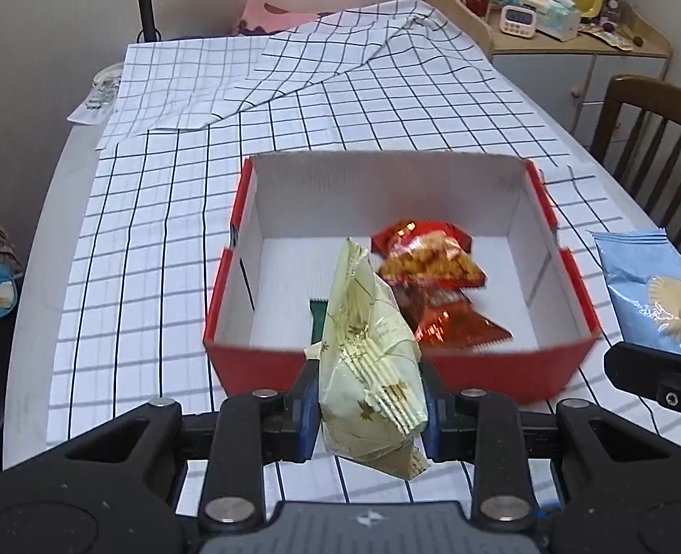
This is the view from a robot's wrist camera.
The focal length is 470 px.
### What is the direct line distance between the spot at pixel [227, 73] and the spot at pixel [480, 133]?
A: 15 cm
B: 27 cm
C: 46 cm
C: 46 cm

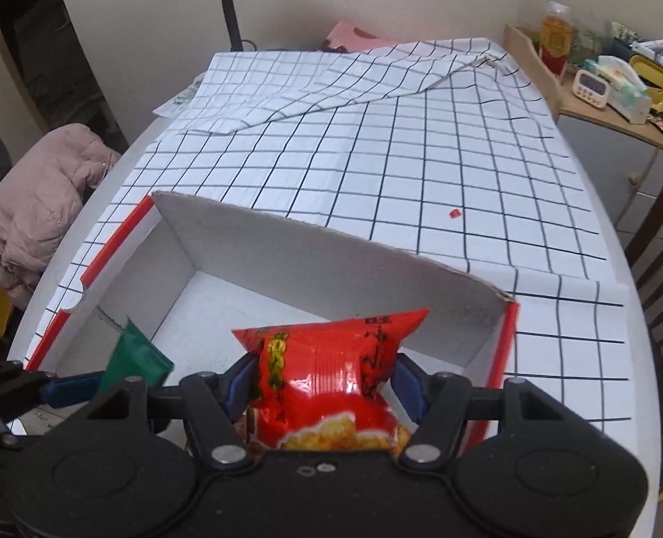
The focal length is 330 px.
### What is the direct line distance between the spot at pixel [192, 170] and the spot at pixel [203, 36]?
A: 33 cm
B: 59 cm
B: 59 cm

